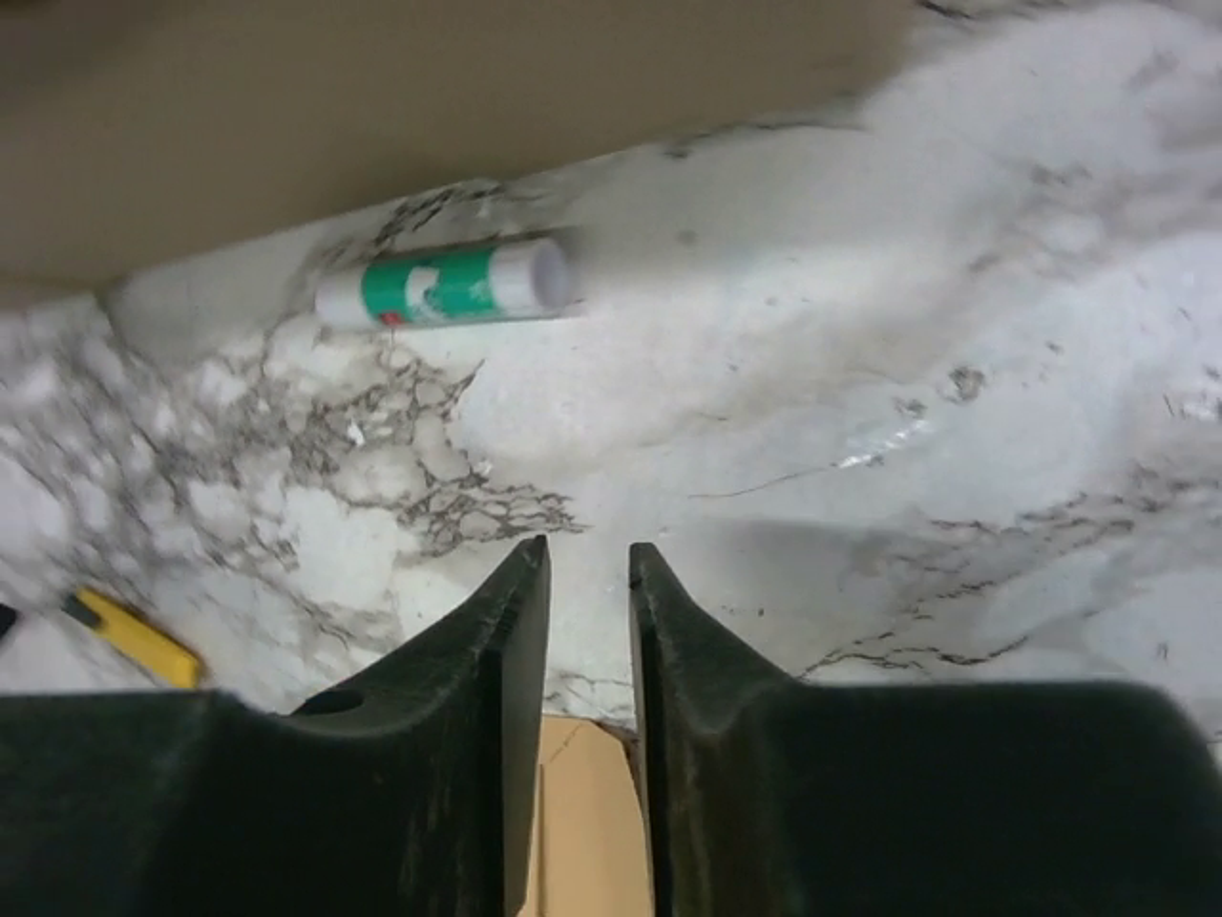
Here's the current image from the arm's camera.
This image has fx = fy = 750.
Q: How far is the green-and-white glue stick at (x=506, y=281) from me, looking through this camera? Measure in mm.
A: 194 mm
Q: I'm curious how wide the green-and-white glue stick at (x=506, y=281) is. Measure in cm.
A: 1.9 cm
